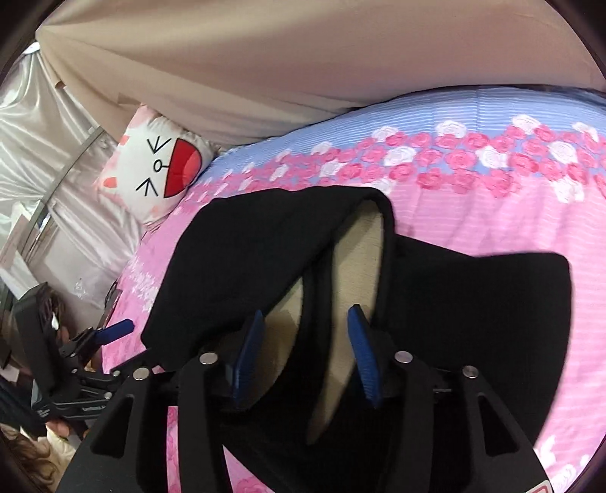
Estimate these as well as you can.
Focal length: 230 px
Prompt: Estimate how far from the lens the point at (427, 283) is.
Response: 11.9 cm

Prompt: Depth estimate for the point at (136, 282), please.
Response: 48.0 cm

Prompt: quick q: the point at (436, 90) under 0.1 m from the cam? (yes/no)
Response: no

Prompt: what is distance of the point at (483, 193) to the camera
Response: 14.2 cm

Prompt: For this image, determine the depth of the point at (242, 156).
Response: 53.4 cm

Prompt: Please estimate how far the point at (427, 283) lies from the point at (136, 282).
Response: 61.6 cm

